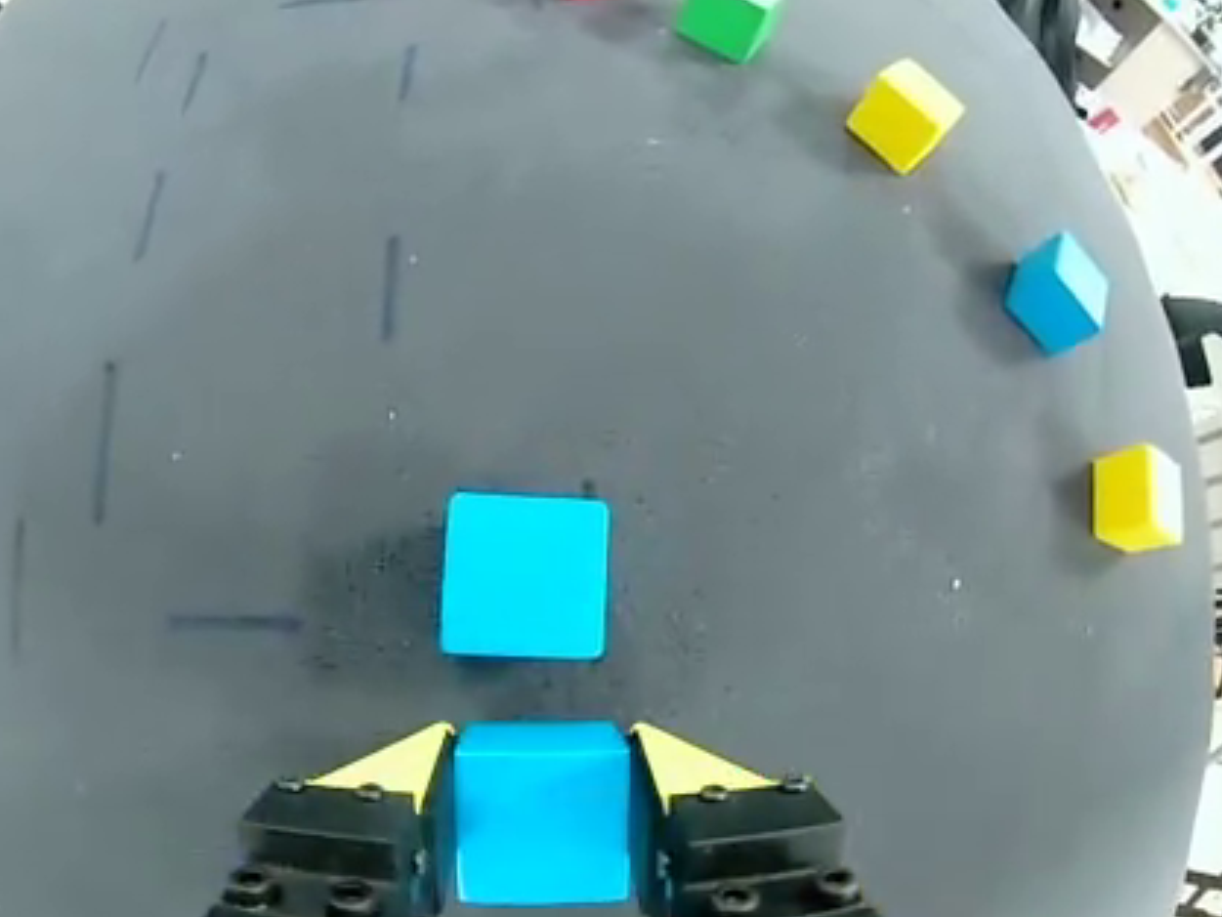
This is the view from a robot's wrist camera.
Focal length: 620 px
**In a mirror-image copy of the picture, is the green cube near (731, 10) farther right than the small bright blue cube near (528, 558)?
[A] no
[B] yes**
[A] no

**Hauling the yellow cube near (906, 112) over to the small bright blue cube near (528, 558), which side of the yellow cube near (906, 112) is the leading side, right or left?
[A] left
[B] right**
[A] left

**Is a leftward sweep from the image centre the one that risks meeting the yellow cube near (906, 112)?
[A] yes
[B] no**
[B] no

